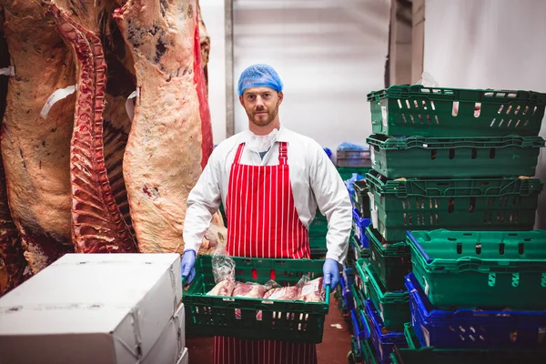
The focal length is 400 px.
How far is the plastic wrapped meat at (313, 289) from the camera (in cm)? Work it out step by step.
Opposite edges: (300, 290), (325, 290)
Physical size: about 11.2 cm
Size in the image = 325 - 300 = 25 px
Distance = focal length * physical size / size in the image = 400 * 11.2 / 25 = 179.2 cm
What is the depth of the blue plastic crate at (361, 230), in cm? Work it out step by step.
Opposite edges: (354, 207), (367, 248)
Physical size: about 33.5 cm
Size in the image = sqrt((367 - 354)^2 + (248 - 207)^2) = 43 px
Distance = focal length * physical size / size in the image = 400 * 33.5 / 43 = 311.6 cm
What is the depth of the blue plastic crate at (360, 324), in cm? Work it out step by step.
Opposite edges: (355, 309), (360, 339)
Physical size: about 23.6 cm
Size in the image = sqrt((360 - 355)^2 + (339 - 309)^2) = 30 px
Distance = focal length * physical size / size in the image = 400 * 23.6 / 30 = 314.7 cm
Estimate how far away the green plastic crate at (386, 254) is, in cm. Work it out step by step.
Opposite edges: (370, 225), (403, 289)
Physical size: about 42.4 cm
Size in the image = sqrt((403 - 370)^2 + (289 - 225)^2) = 72 px
Distance = focal length * physical size / size in the image = 400 * 42.4 / 72 = 235.6 cm
